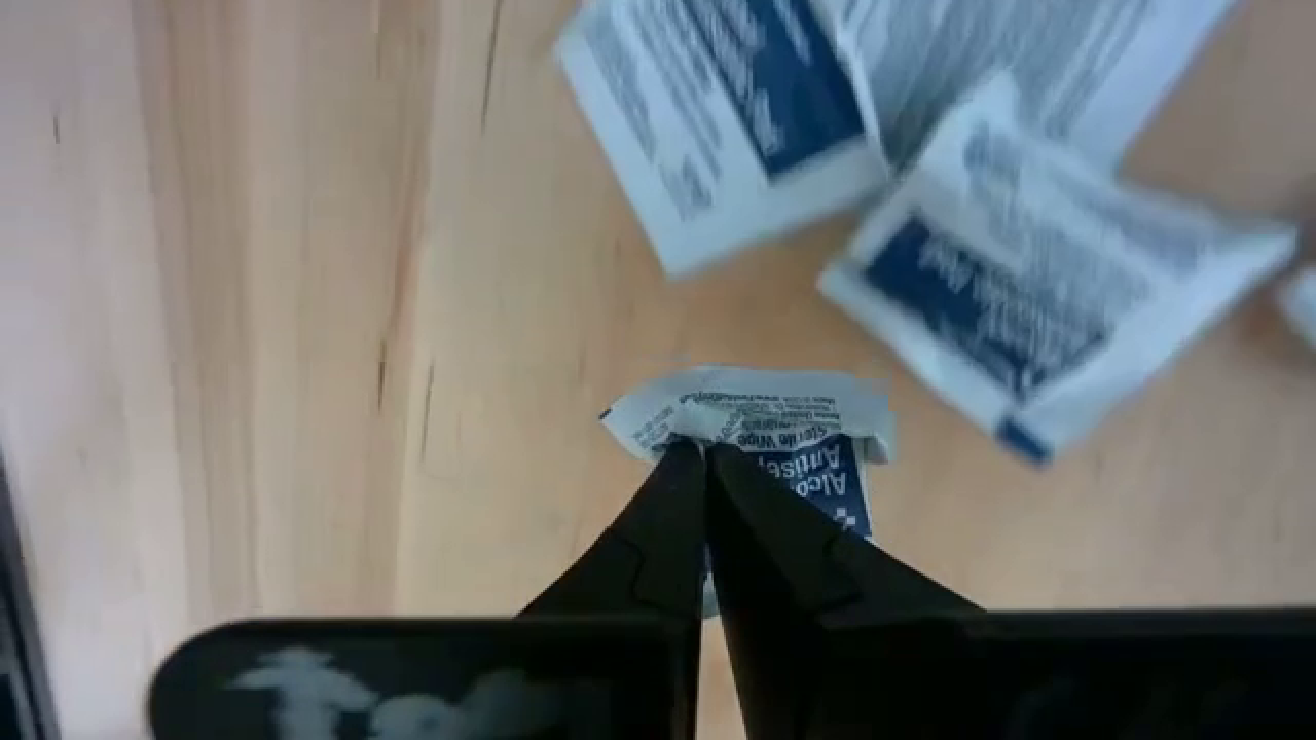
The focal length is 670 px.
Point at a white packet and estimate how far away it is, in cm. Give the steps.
Pixel: (1035, 276)
Edge pixels: (920, 156), (1173, 356)
Span in the image = √((1173 - 920)² + (356 - 156)²) = 323 px
Real span ≈ 5.0 cm
Distance = focal length · real span / span in the image = 670 · 5.0 / 323 = 10.4 cm
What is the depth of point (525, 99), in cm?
12.7
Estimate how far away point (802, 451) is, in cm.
11.3
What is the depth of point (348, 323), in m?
0.16
